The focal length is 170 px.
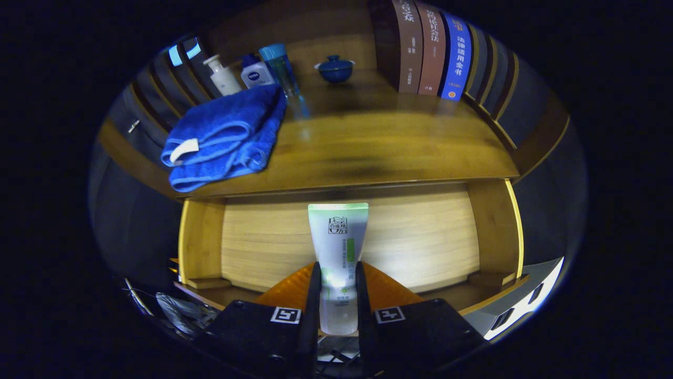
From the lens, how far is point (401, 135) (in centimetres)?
18.8

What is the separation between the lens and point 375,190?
288 mm

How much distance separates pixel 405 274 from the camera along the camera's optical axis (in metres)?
0.235

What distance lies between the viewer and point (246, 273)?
0.264 m

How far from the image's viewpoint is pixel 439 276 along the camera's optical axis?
0.223 m

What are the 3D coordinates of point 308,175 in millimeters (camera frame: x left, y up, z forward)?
(34, 26, 181)

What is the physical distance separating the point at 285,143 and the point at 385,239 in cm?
21.8

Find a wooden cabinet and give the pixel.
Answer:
(489, 221)

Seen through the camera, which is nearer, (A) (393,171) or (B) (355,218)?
(B) (355,218)

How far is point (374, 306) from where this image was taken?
7.1 cm

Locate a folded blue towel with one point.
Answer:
(226, 137)

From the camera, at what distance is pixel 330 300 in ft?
0.394

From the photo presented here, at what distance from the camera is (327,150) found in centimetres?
19.2

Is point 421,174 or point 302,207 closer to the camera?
point 421,174

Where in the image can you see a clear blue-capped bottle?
(281, 71)

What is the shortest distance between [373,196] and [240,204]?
263 mm

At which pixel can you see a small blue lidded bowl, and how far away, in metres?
(335, 68), 0.216 metres

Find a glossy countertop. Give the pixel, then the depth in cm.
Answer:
[368, 142], 18.9 cm

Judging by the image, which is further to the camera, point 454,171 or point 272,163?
point 272,163

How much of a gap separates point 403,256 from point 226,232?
340mm

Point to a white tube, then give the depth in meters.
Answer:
(337, 247), 0.125 meters

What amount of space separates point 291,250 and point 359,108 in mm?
281

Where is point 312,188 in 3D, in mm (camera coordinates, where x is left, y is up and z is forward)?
(29, 10, 175)
